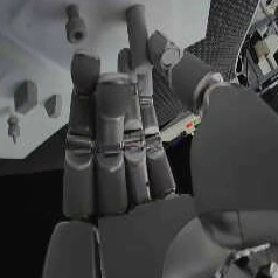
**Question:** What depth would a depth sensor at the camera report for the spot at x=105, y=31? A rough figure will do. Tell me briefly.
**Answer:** Somewhere near 12 cm.

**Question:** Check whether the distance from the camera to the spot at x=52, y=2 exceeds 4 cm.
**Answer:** Yes

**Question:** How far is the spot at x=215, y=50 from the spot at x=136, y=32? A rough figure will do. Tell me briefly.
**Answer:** 21 cm

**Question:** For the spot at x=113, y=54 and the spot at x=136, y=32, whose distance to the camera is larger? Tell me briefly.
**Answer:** The spot at x=113, y=54 sits farther back.

